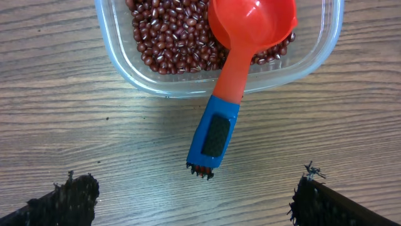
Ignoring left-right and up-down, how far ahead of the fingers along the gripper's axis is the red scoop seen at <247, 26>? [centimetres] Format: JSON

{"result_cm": 8.1}

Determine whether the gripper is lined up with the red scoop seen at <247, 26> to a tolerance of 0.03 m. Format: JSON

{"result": false}

